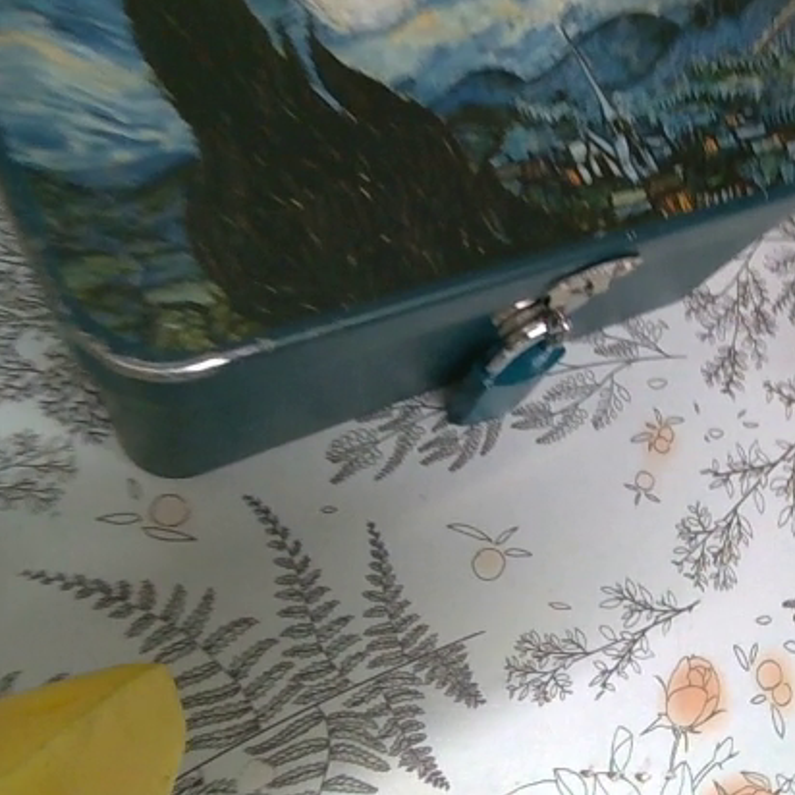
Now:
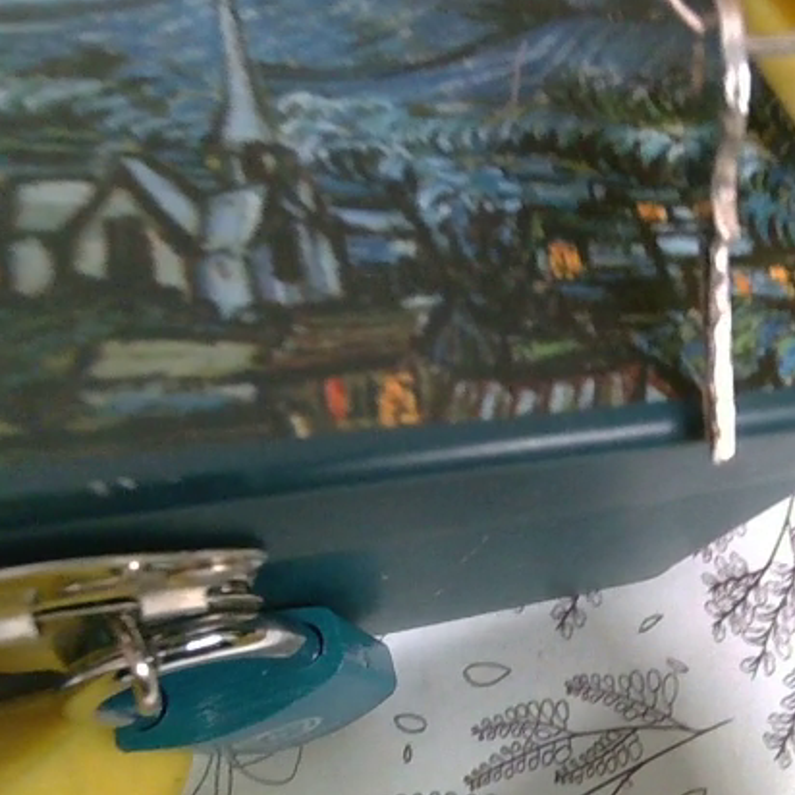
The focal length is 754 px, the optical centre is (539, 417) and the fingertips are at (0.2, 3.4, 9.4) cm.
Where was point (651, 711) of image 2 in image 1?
[646, 339]
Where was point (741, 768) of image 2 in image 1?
[687, 379]
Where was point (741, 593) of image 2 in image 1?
[704, 302]
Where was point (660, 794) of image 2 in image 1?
[644, 375]
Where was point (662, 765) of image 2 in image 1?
[647, 363]
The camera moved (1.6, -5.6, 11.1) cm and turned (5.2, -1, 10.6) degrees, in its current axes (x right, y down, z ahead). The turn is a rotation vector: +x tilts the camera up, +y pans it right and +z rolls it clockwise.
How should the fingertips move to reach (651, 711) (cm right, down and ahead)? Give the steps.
Match in image 1: (646, 339)
Lens distortion: small
Without the rotation = (646, 339) rotated by (-5.2, 1, -10.6) degrees = (649, 388)
Shift in y = 388 - 711 = -323 px
Pixels from centre = 388 - 417 = -29 px
Depth = (focal length · move down - pixels from centre · move ahead) / shift = (754 · (-5.6) - (-29) · 11.1) / (-323) = (-4222.4 - (-321.9)) / (-323) = -3900.5 / (-323) = 12.1 cm
Right of the camera = (x - centre x) · depth / focal length = (651 - 539) · 12.1 / 754 = 1.8 cm
Down from the camera = (y - centre y) · depth / focal length = (711 - 417) · 12.1 / 754 = 4.7 cm
From the fingertips = (right, down, depth) - fingertips = (1.8, 4.7, 12.1) - (0.2, 3.4, 9.4) = (1.6, 1.3, 2.7) cm
Between the fingers? no
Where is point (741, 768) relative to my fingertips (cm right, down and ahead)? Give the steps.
Match in image 1: (687, 379)
Lens distortion: small
Without the rotation = (687, 379) rotated by (-5.2, 1, -10.6) degrees = (697, 419)
Shift in y = 419 - 768 = -349 px
Pixels from centre = 419 - 417 = 2 px
Depth = (focal length · move down - pixels from centre · move ahead) / shift = (754 · (-5.6) - 2 · 11.1) / (-349) = (-4222.4 - 22.2) / (-349) = -4244.6 / (-349) = 12.2 cm
Right of the camera = (x - centre x) · depth / focal length = (741 - 539) · 12.2 / 754 = 3.3 cm
Down from the camera = (y - centre y) · depth / focal length = (768 - 417) · 12.2 / 754 = 5.7 cm
From the fingertips = (right, down, depth) - fingertips = (3.3, 5.7, 12.2) - (0.2, 3.4, 9.4) = (3.1, 2.3, 2.8) cm
Between the fingers? no
